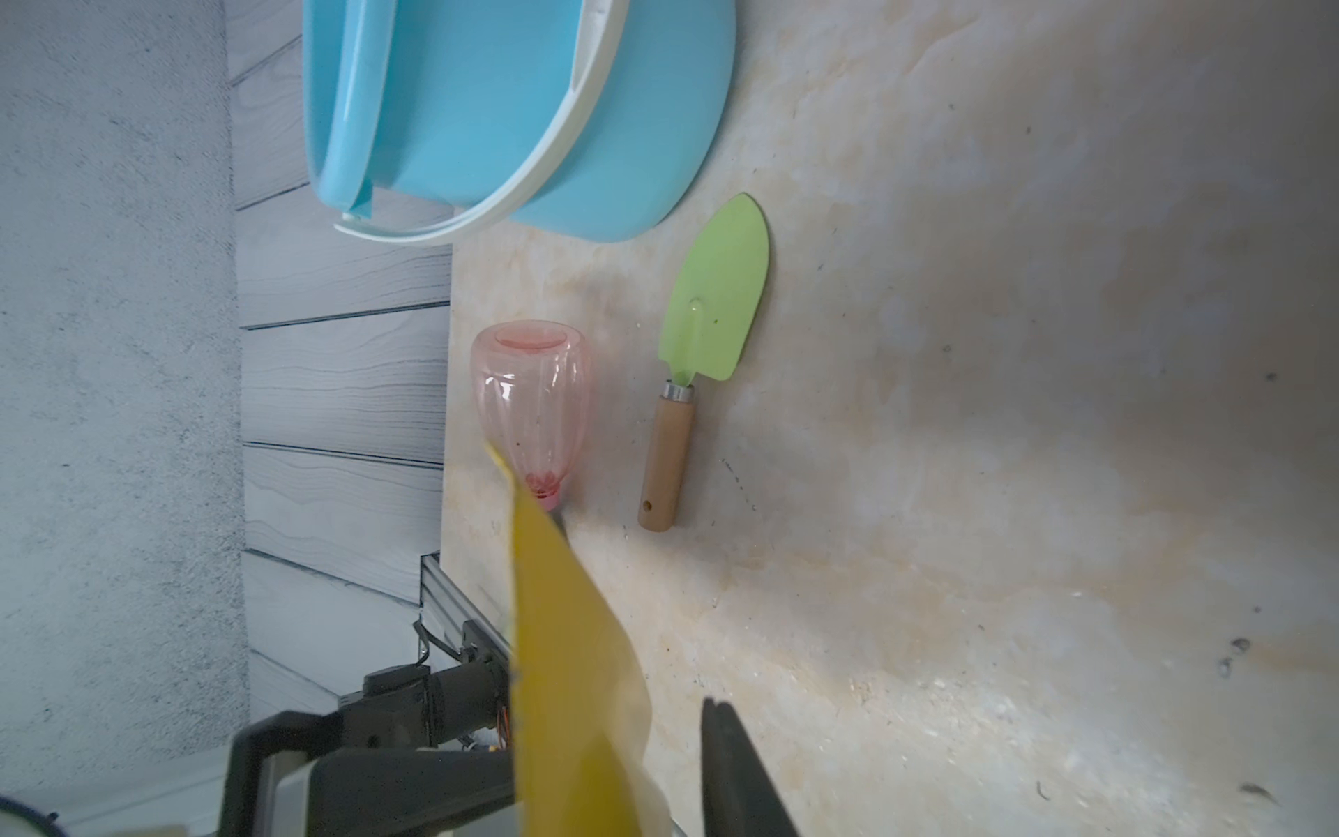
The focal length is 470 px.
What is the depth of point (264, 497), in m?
0.578
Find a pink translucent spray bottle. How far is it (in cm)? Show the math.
Position in the image: (527, 356)
Edges: (479, 416), (588, 416)
Apparent size = 588 - 479 = 109 px
True size ≈ 7.3 cm
Distance = focal length · true size / apparent size = 470 · 7.3 / 109 = 31.5 cm
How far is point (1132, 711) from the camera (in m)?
0.143
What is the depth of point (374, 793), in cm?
12.0
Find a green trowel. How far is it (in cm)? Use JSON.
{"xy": [718, 289], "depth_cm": 26.0}
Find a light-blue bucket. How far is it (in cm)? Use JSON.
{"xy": [541, 111], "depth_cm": 19.6}
